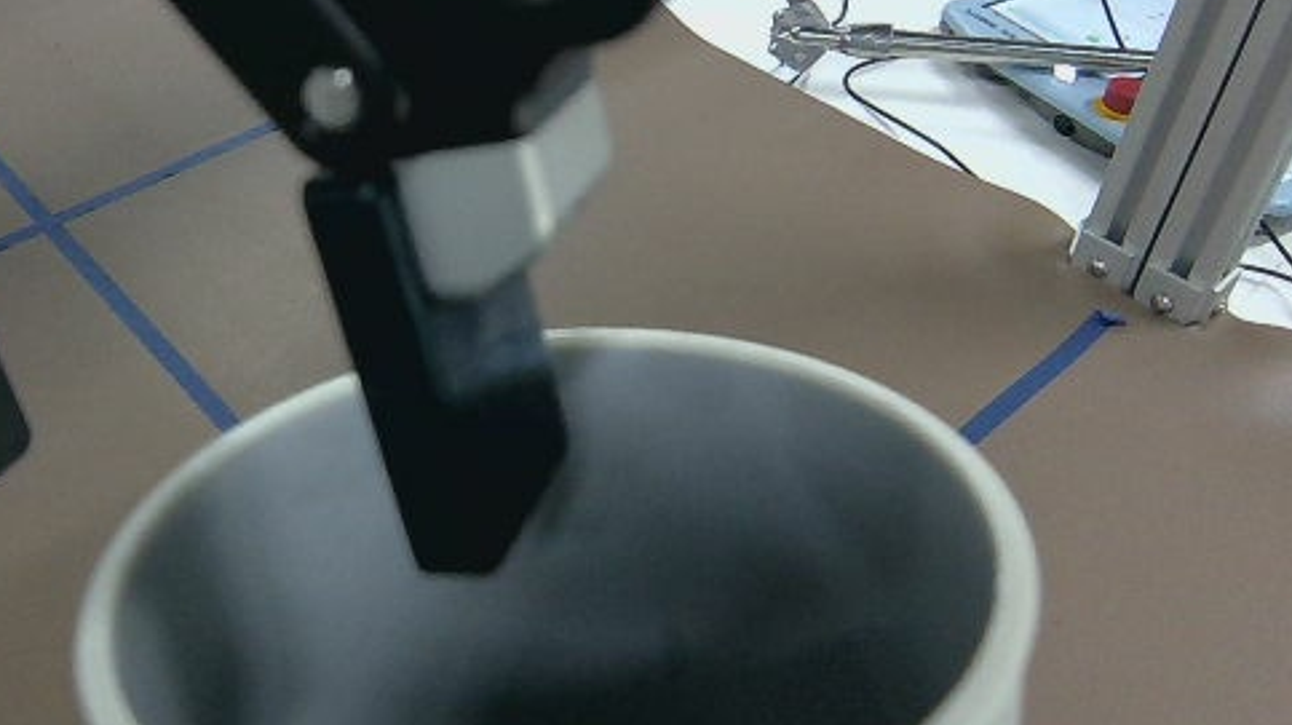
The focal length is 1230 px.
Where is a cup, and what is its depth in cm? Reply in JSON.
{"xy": [731, 678], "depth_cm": 13.4}
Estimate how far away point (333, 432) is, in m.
0.13
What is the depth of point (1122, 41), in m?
0.90
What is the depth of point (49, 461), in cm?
52.7
